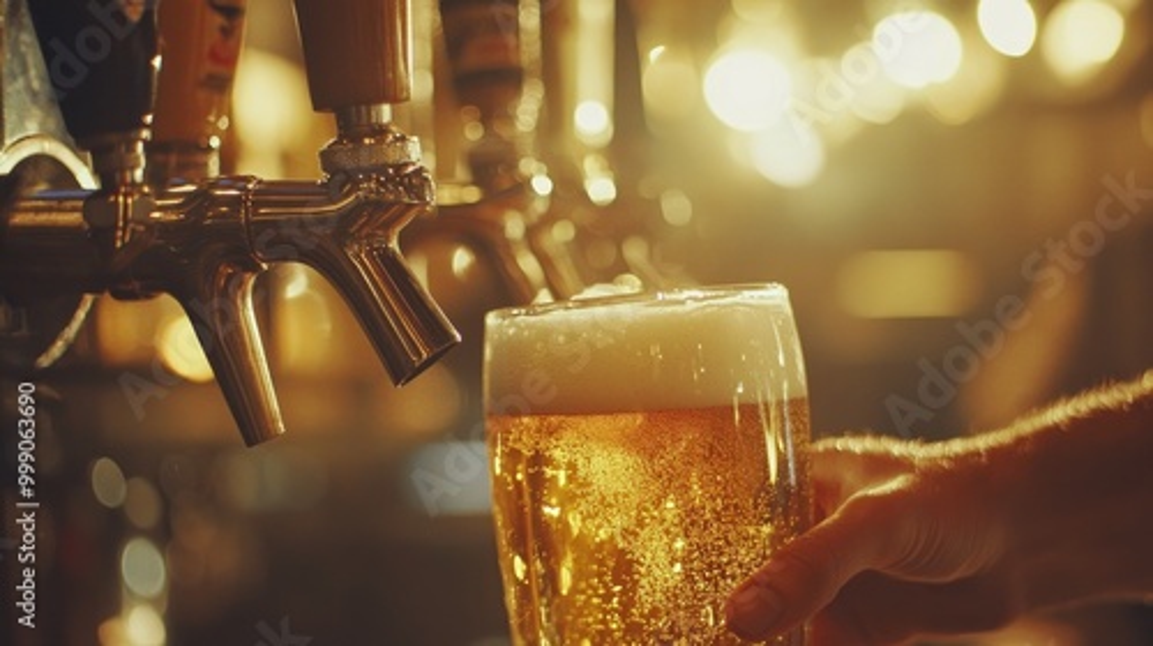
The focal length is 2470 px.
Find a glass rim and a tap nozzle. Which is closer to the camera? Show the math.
Glass rim: at (642, 298), depth ≈ 78.1 cm
Tap nozzle: at (363, 236), depth ≈ 68.3 cm
Comparison: 68.3 < 78.1
Answer: tap nozzle
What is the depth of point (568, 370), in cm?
76.9
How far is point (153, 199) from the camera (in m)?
0.70
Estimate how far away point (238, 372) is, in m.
0.70
